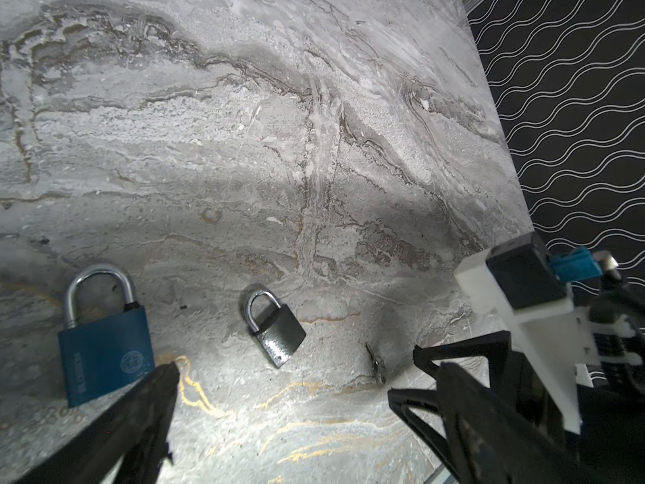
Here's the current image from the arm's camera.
(1) Which of the key at column 374, row 364 or the larger blue padlock at column 104, row 339 would a right-to-left scan of the image pass over first?
Solution: the key
(2) In image pixel coordinates, with x growing rightward, does the larger blue padlock at column 104, row 339 have a larger x value than the key at column 374, row 364?
Solution: no
